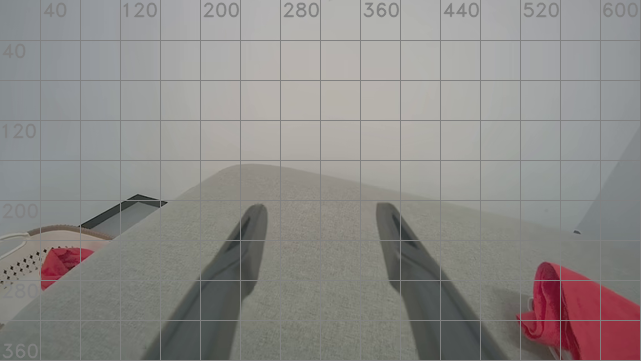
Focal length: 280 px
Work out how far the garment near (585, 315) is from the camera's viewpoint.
21.7 centimeters
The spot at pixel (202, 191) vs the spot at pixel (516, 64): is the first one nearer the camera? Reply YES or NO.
YES
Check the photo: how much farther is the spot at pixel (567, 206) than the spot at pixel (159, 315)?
35.7 centimeters
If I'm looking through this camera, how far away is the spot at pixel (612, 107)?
50.6 centimeters
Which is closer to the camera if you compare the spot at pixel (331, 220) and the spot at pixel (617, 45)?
The spot at pixel (331, 220)
